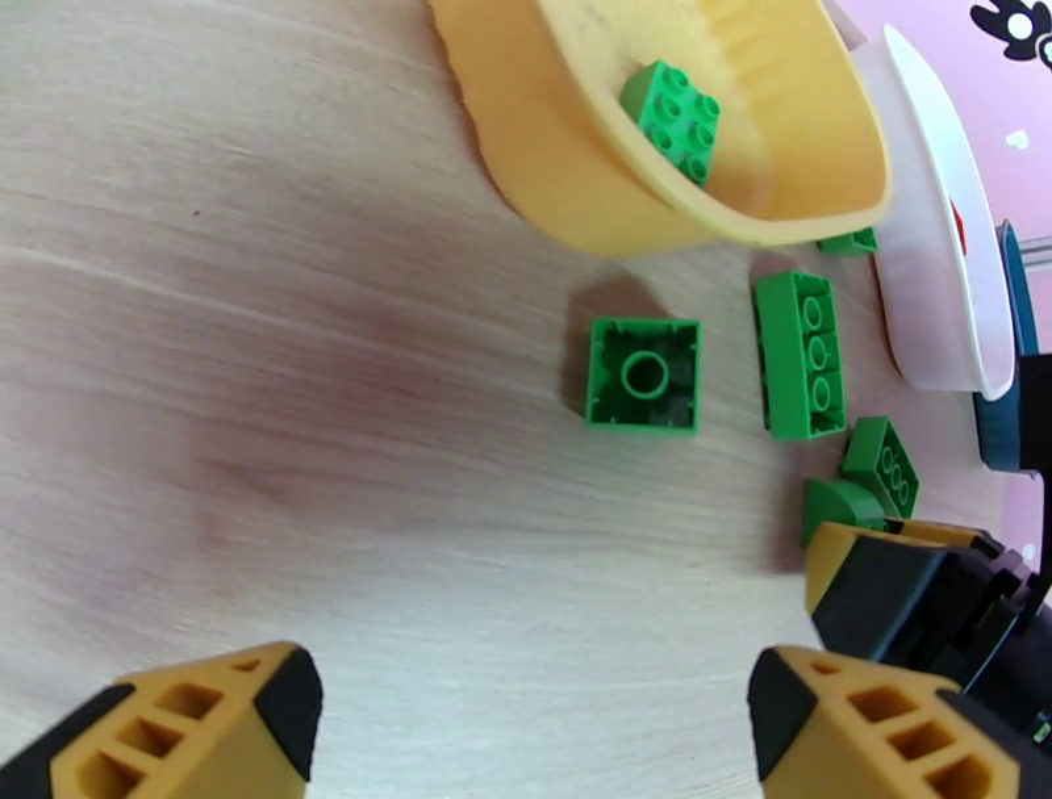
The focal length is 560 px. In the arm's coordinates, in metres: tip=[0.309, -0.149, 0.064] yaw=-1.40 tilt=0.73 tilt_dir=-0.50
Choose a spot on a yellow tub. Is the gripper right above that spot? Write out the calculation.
Yellow tub: at (577, 184)
Where the gripper would land: (432, 605)
Offset right in the image ≈ 0.019 m
Offset up in the image ≈ 0.102 m
Image right, in the arm's axes = (cos(yaw), sin(yaw)) = (cos(-1.40), sin(-1.40)) = (0.170, -0.985)
Image up, in the arm's axes = (-sin(yaw), cos(yaw)) = (0.985, 0.170)
Move = offset right · image right + offset up · image up = 0.019 · (0.170, -0.985) + 0.102 · (0.985, 0.170) = (0.104, -0.001) m
Target = tip + move = (0.309, -0.149) + (0.104, -0.001) = (0.413, -0.150) m
Length of the move = √(0.104² + (-0.001)²) = 0.104 m
Lined up (within 0.02 m)? 0.104 ≥ 0.02, so no
